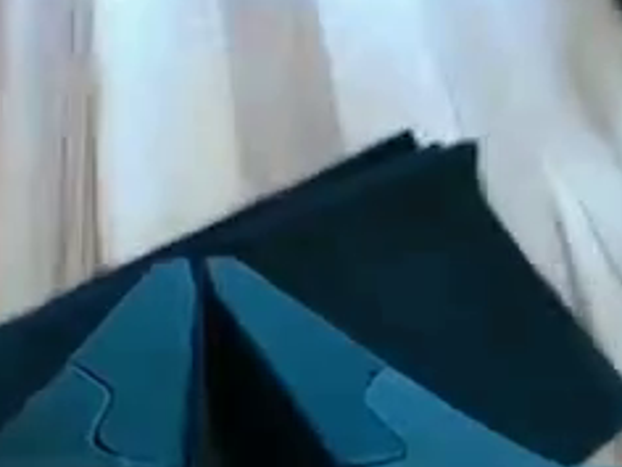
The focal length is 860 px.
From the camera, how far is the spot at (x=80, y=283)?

25.7 cm

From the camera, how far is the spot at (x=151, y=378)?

7.2 cm

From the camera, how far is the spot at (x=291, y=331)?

8.6 cm

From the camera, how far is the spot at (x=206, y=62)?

32.4 cm

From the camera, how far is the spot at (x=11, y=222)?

25.6 cm

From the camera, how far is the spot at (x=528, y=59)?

40.3 cm

